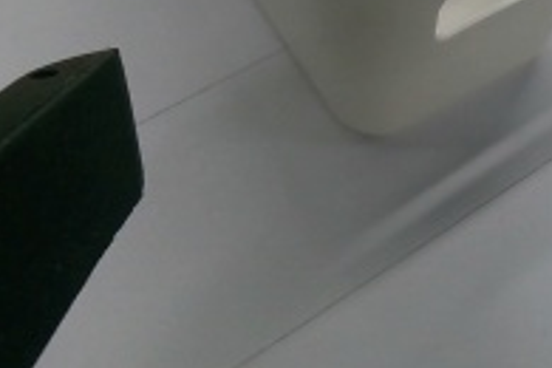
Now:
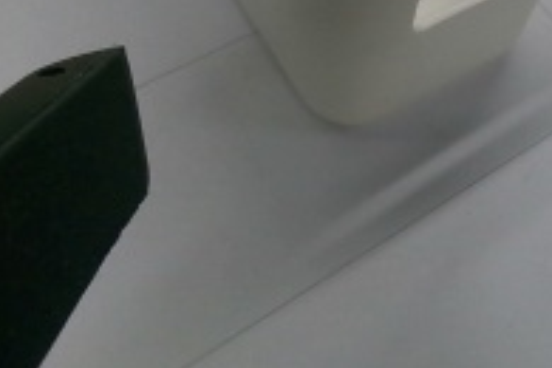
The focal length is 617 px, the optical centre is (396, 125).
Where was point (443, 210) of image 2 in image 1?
[474, 219]
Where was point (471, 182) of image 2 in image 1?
[502, 190]
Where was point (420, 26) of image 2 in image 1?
[443, 35]
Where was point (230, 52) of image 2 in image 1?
[261, 68]
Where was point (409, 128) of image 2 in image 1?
[438, 138]
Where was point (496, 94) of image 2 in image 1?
[525, 101]
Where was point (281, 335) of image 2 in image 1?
[315, 346]
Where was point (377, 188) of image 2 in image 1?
[408, 198]
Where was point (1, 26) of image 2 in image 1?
[44, 52]
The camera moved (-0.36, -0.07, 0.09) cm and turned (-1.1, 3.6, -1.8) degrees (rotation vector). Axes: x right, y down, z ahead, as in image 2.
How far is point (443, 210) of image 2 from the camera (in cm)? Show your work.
In image 1: (474, 219)
Lens distortion: small
With the camera's turn undone = (474, 219) rotated by (1.1, -3.6, 1.8) degrees = (432, 208)
Shift in x = 432 - 443 = -11 px
Pixels from centre = 432 - 396 = 36 px
Depth = (focal length * move right - pixels from centre * move ahead) / shift = (617 * (-0.36) - 36 * 0.09) / (-11) = (-222.12 - 3.24) / (-11) = -225.36 / (-11) = 20.5 cm
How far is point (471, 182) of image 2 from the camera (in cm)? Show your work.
In image 1: (502, 190)
Lens distortion: small
With the camera's turn undone = (502, 190) rotated by (1.1, -3.6, 1.8) degrees = (460, 180)
Shift in x = 460 - 471 = -11 px
Pixels from centre = 460 - 396 = 64 px
Depth = (focal length * move right - pixels from centre * move ahead) / shift = (617 * (-0.36) - 64 * 0.09) / (-11) = (-222.12 - 5.76) / (-11) = -227.88 / (-11) = 20.7 cm
